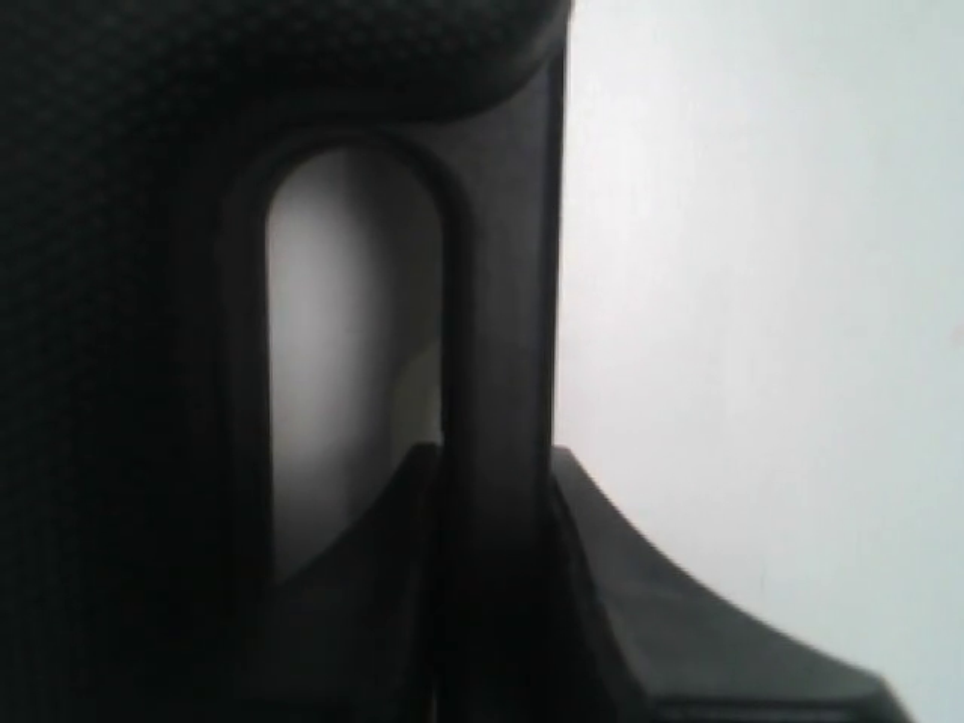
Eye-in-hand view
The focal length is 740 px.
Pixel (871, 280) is zero millimetres above the table.
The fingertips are twenty-two millimetres off the table.
